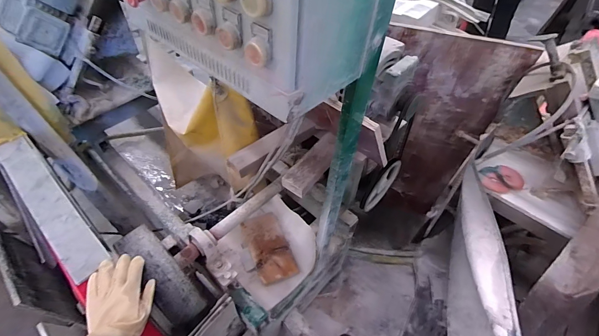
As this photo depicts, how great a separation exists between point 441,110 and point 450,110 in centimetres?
2.9

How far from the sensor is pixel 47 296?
0.83 meters

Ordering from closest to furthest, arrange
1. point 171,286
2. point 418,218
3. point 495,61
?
point 171,286 → point 495,61 → point 418,218

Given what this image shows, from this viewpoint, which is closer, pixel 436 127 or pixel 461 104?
pixel 461 104

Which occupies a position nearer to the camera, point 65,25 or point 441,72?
point 65,25

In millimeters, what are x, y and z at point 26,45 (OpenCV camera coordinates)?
(-683, -307, 788)

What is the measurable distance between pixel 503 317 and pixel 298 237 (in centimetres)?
59.6

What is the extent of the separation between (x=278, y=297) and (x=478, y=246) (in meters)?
0.58

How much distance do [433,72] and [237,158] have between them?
690mm

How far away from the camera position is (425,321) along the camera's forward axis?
4.138ft

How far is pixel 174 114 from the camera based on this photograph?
1090 mm

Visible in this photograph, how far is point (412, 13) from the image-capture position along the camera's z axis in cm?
130.1

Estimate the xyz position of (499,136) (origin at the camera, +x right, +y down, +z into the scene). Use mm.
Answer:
(656, -104, 1033)

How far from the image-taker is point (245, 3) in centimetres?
32.6

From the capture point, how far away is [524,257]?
1536 millimetres

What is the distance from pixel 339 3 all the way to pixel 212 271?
27.47 inches

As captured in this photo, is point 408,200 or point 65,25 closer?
point 65,25

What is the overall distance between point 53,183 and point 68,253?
0.646 ft

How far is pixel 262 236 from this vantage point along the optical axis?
3.413 feet

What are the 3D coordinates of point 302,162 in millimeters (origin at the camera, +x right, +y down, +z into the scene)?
(8, -16, 874)

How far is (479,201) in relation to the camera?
2.897 feet

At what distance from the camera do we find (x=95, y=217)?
132.9 centimetres

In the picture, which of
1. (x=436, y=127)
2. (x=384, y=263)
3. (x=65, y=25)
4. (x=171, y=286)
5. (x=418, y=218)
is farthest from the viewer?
(x=418, y=218)
